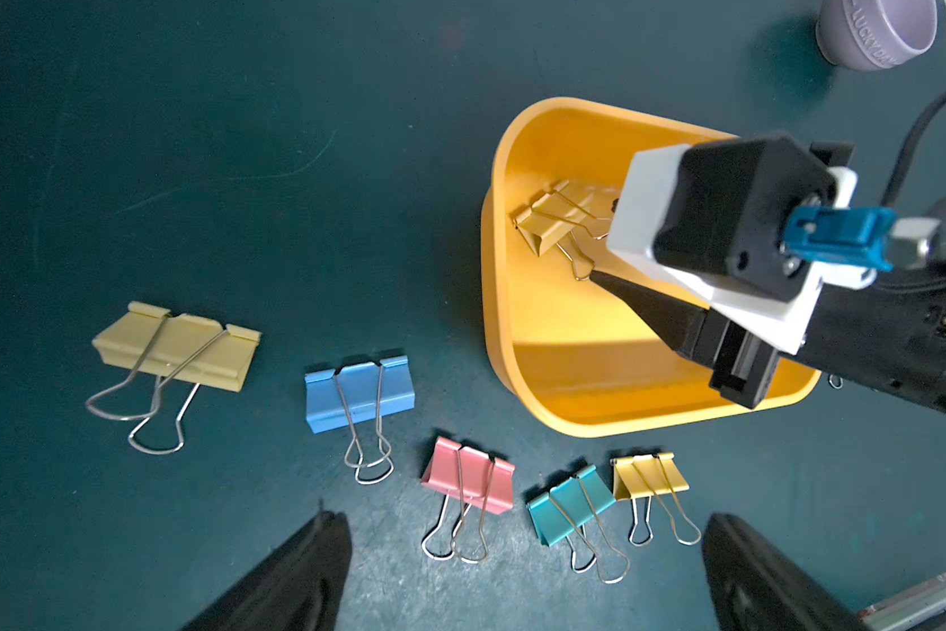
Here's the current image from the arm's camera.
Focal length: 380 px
Could you estimate how far the pink binder clip seen at (471,476) is from the camera, in metres? Leave out the unit. Answer: 0.215
From the jaws, how far left or right is the blue clip seen at (358,378), in metres? Leave out the unit. Positive means left. Answer: 0.089
Lateral shift needed to align the end effector with the pink binder clip seen at (471,476), in metres? Leave out the unit. Count left as positive. Answer: 0.032
